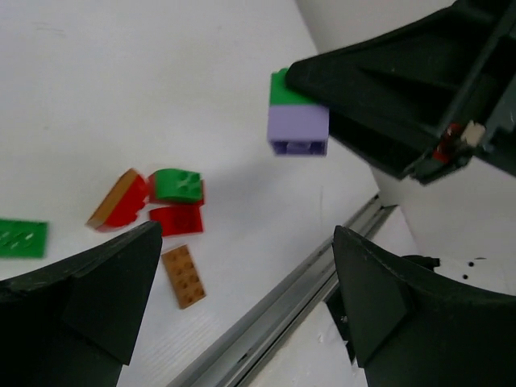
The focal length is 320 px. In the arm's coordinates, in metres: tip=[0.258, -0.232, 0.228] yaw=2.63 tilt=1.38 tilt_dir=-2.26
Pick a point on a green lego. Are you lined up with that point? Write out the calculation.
Green lego: at (282, 96)
Going straight down, the gripper lands at: (99, 283)
Offset right in the image ≈ 0.003 m
Offset up in the image ≈ 0.068 m
Image right, in the arm's axes = (cos(yaw), sin(yaw)) = (cos(2.63), sin(2.63)) = (-0.872, 0.490)
Image up, in the arm's axes = (-sin(yaw), cos(yaw)) = (-0.490, -0.872)
Move = offset right · image right + offset up · image up = 0.003 · (-0.872, 0.490) + 0.068 · (-0.490, -0.872) = (-0.036, -0.058) m
Goal = tip + move = (0.258, -0.232) + (-0.036, -0.058) = (0.222, -0.290) m
Distance to move = √((-0.036)² + (-0.058)²) = 0.068 m
Lined up (within 0.02 m)? 0.068 ≥ 0.02, so no
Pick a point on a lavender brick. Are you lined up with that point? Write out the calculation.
Lavender brick: at (298, 131)
Going straight down, the gripper lands at: (99, 283)
Offset right in the image ≈ 0.011 m
Offset up in the image ≈ 0.048 m
Image right, in the arm's axes = (cos(yaw), sin(yaw)) = (cos(2.63), sin(2.63)) = (-0.872, 0.490)
Image up, in the arm's axes = (-sin(yaw), cos(yaw)) = (-0.490, -0.872)
Move = offset right · image right + offset up · image up = 0.011 · (-0.872, 0.490) + 0.048 · (-0.490, -0.872) = (-0.033, -0.036) m
Goal = tip + move = (0.258, -0.232) + (-0.033, -0.036) = (0.225, -0.268) m
Distance to move = √((-0.033)² + (-0.036)²) = 0.049 m
Lined up (within 0.02 m)? 0.049 ≥ 0.02, so no
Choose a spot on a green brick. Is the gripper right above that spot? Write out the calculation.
Green brick: at (22, 238)
Going straight down, the gripper lands at: (99, 283)
Offset right in the image ≈ -0.070 m
Offset up in the image ≈ 0.027 m
Image right, in the arm's axes = (cos(yaw), sin(yaw)) = (cos(2.63), sin(2.63)) = (-0.872, 0.490)
Image up, in the arm's axes = (-sin(yaw), cos(yaw)) = (-0.490, -0.872)
Move = offset right · image right + offset up · image up = -0.070 · (-0.872, 0.490) + 0.027 · (-0.490, -0.872) = (0.048, -0.058) m
Goal = tip + move = (0.258, -0.232) + (0.048, -0.058) = (0.306, -0.290) m
Distance to move = √(0.048² + (-0.058)²) = 0.075 m
Lined up (within 0.02 m)? 0.075 ≥ 0.02, so no
